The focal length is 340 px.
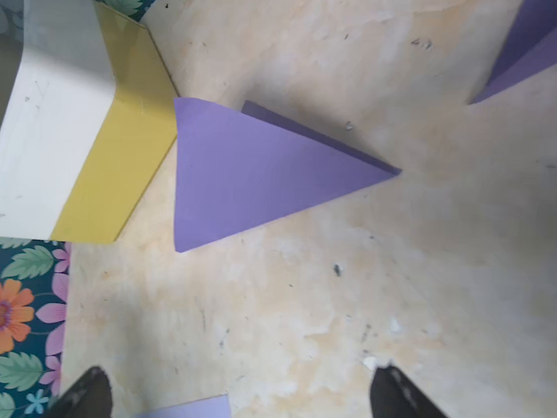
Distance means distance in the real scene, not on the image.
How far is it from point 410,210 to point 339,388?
0.098m

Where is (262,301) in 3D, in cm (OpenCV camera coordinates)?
(-1.2, 6.0, 23.9)

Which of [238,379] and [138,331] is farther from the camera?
[138,331]

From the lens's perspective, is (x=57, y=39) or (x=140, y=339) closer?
(x=57, y=39)

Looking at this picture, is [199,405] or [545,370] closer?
[545,370]

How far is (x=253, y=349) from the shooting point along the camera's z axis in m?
0.239

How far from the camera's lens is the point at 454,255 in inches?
6.67

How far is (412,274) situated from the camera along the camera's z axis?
180 millimetres

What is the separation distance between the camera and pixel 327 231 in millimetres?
213

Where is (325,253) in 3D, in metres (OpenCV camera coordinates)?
(0.027, 0.025, 0.212)

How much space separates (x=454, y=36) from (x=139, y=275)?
331mm

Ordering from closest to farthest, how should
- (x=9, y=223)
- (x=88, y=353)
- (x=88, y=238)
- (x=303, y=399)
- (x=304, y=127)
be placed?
(x=303, y=399) < (x=304, y=127) < (x=9, y=223) < (x=88, y=238) < (x=88, y=353)

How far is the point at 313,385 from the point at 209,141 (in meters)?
0.146

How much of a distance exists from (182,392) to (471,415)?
21.3 cm

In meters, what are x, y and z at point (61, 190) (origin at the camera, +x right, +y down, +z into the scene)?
(-0.216, -0.017, 0.310)

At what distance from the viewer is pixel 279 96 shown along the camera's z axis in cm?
25.5

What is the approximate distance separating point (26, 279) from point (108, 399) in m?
0.597

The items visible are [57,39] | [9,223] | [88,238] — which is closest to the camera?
[57,39]

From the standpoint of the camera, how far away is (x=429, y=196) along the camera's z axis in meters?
0.180

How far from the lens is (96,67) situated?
0.272m

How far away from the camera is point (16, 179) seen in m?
0.279

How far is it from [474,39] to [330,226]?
0.113 m

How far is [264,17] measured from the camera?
0.279 meters
